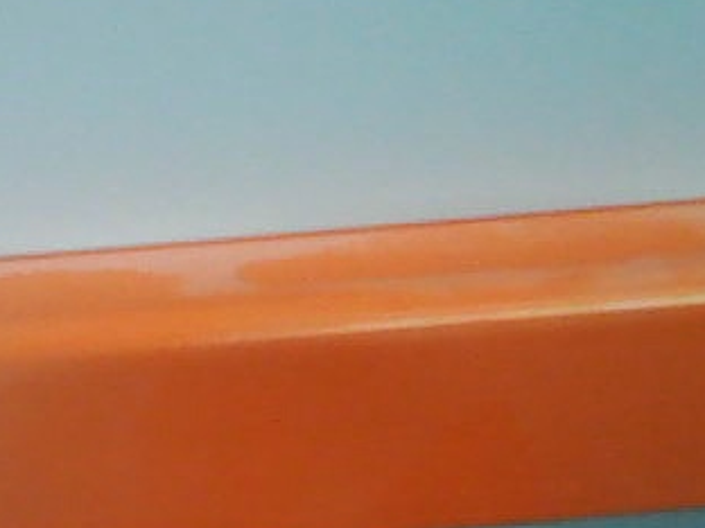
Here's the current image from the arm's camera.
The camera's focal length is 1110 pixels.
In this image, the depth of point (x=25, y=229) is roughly 11cm.
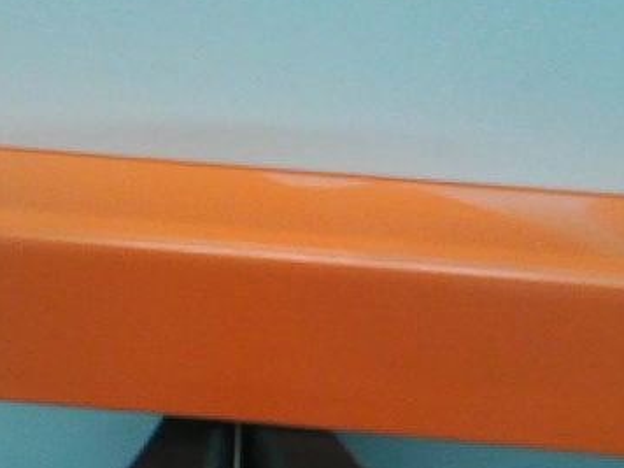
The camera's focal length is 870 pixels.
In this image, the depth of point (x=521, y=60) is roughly 10cm.
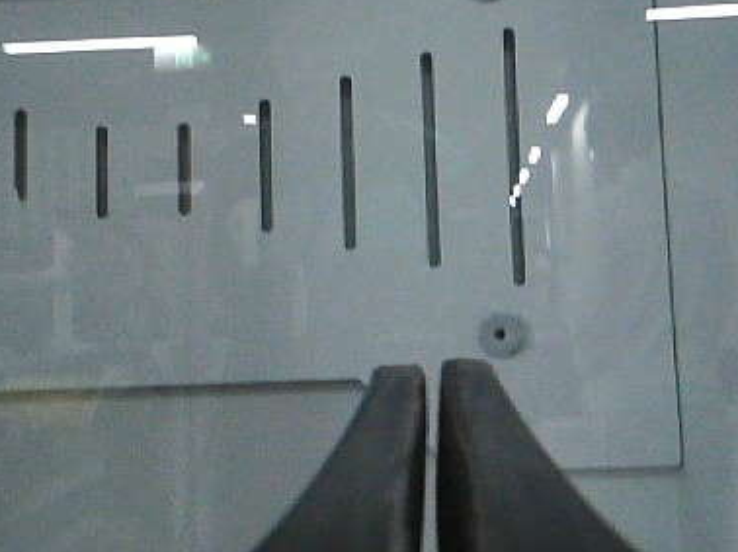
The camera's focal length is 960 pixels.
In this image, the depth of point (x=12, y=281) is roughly 111cm.
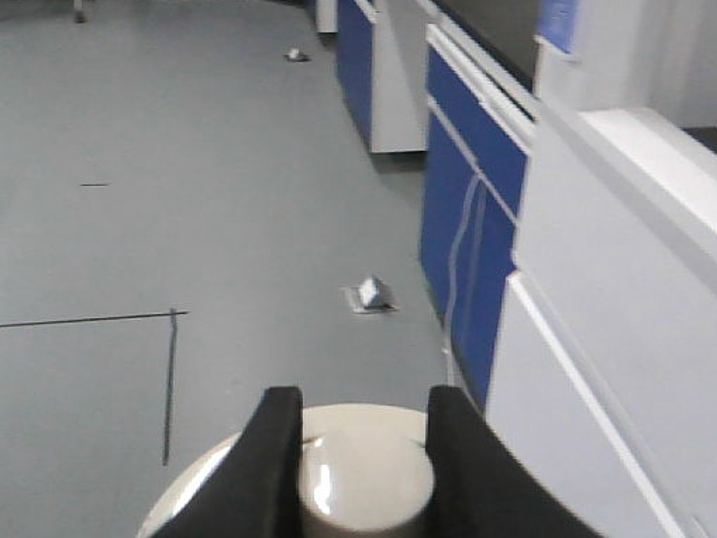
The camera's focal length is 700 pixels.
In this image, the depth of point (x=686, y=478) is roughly 53cm.
